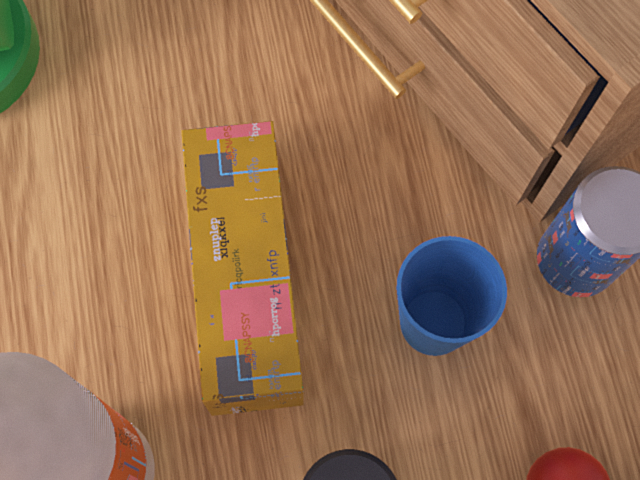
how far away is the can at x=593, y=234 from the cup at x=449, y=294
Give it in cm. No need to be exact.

roughly 14 cm

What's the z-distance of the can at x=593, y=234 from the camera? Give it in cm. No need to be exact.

roughly 66 cm

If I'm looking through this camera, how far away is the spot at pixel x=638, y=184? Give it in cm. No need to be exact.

roughly 67 cm

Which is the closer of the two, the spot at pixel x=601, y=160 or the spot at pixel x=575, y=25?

the spot at pixel x=575, y=25

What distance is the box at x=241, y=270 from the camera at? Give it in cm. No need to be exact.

roughly 70 cm

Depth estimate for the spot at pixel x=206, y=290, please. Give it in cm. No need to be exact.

roughly 70 cm

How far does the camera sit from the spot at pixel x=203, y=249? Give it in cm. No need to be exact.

roughly 71 cm

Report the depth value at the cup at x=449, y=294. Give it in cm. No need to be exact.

roughly 76 cm

